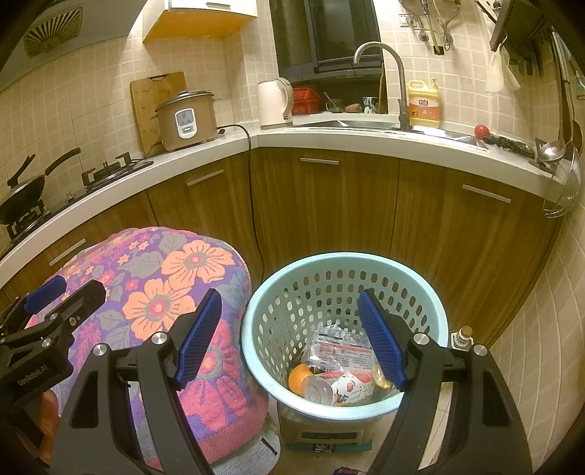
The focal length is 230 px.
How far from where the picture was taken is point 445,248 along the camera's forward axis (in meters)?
0.536

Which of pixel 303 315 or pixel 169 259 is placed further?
pixel 303 315

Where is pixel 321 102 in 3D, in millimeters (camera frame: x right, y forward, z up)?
(177, 1192, 829)

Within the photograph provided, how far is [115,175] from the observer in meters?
0.598

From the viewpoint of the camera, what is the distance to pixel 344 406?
0.915ft

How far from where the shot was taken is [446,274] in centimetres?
56.1

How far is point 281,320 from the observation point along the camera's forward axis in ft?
1.203

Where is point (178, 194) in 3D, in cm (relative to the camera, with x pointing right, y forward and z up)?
(-35.4, 63.3, 13.4)

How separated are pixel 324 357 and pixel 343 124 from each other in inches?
38.73

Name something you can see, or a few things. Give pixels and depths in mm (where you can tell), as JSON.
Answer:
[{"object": "box", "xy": [321, 430]}, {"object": "can", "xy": [318, 391], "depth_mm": 281}, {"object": "printed wrapper", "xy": [340, 347], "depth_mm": 349}, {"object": "counter", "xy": [402, 140], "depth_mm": 475}, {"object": "basket", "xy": [343, 329]}]

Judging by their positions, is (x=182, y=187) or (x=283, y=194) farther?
(x=283, y=194)

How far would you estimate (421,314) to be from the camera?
0.926 ft

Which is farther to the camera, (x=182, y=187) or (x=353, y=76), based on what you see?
(x=353, y=76)

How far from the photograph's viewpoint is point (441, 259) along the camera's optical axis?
1.830 feet

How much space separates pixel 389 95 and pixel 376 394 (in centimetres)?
118.7

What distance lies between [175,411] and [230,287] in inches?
9.17

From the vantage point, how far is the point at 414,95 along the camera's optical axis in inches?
28.84

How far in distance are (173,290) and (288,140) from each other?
2.009ft
